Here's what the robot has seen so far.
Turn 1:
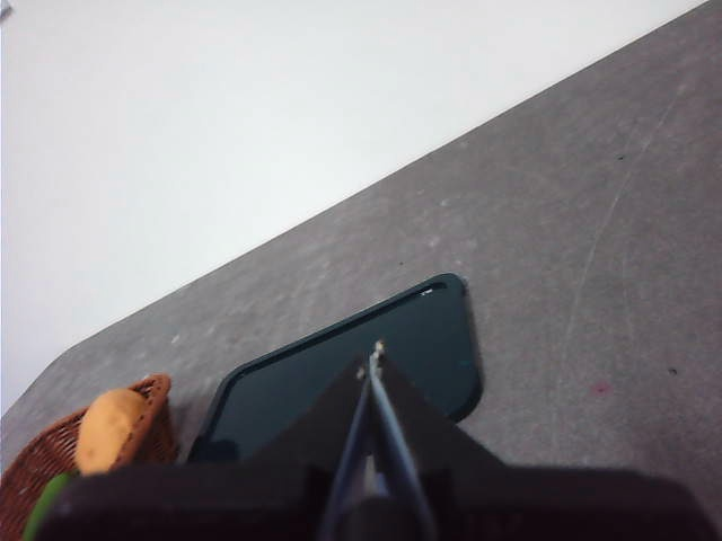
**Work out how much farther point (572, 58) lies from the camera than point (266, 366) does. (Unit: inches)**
Around 7.3 inches, I think.

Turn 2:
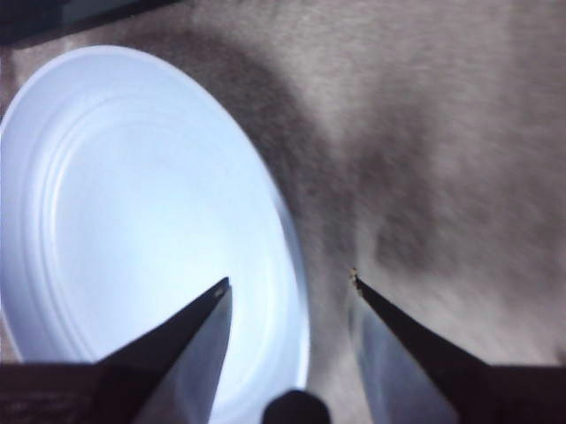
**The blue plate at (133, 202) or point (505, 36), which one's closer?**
Point (505, 36) is closer.

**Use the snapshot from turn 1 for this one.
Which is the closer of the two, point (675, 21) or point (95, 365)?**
Closer: point (675, 21)

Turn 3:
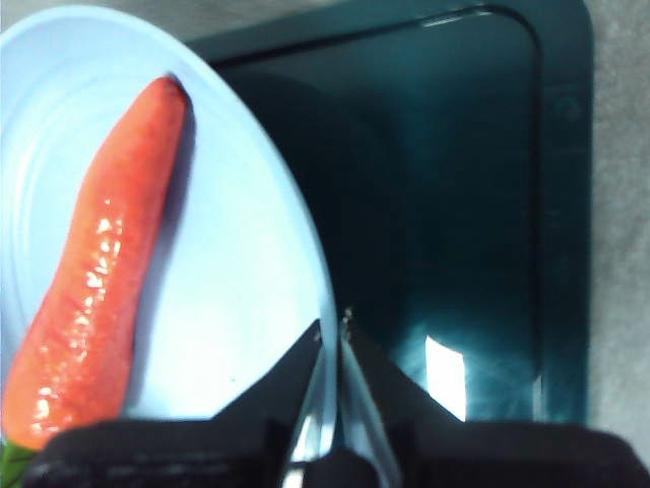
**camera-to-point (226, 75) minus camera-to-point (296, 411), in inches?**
Around 3.6 inches deeper.

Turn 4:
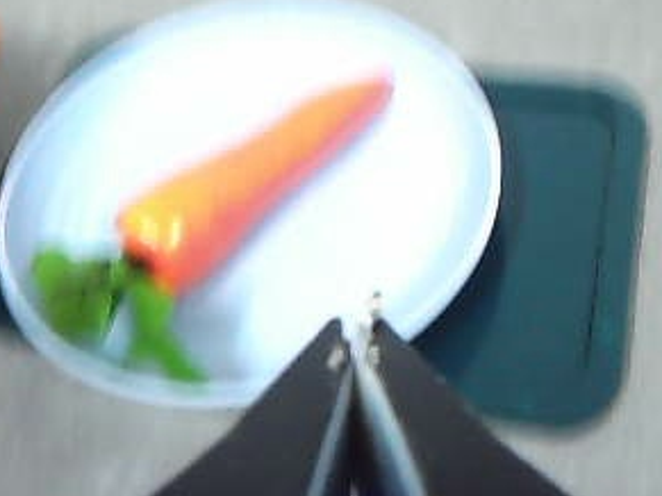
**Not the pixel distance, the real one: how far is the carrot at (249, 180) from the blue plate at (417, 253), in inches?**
Roughly 2.8 inches.

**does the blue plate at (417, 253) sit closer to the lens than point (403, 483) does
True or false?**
false

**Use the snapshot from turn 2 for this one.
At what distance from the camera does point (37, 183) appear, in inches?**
About 8.7 inches from the camera.

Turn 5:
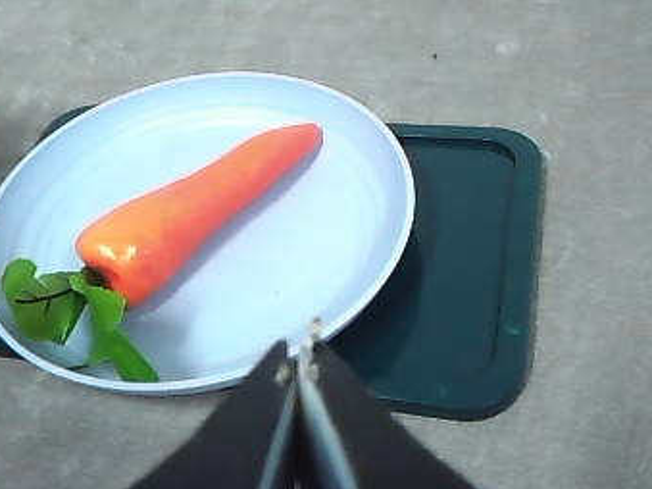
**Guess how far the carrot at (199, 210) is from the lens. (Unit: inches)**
About 15.2 inches from the camera.

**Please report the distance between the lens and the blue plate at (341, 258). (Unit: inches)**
Approximately 15.6 inches.

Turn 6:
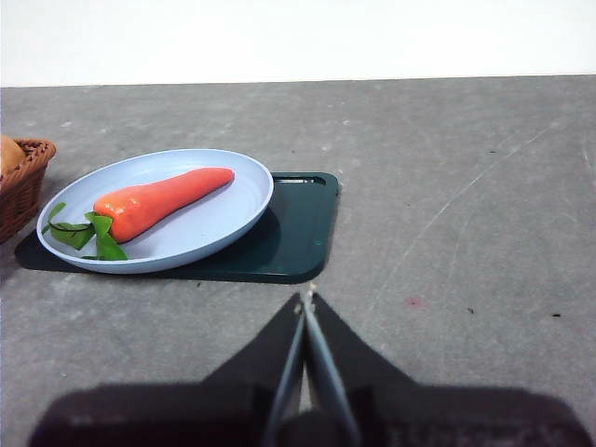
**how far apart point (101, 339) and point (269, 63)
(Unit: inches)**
Estimated: 23.7 inches.

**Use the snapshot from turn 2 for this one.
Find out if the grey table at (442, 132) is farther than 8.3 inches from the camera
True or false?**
false

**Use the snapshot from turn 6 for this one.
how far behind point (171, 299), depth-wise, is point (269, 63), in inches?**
Depth difference is 17.5 inches.

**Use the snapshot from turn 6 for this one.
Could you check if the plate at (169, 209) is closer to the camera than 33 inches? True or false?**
true

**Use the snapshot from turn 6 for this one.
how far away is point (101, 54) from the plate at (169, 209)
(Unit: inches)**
About 22.9 inches.

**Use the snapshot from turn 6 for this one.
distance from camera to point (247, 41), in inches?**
The depth is 29.3 inches.

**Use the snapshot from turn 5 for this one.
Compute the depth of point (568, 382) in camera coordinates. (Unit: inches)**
The depth is 14.0 inches.

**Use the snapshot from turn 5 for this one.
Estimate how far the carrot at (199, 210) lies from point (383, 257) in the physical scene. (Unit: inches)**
I'd say 3.4 inches.

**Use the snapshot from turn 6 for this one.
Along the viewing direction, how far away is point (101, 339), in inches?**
11.3 inches.

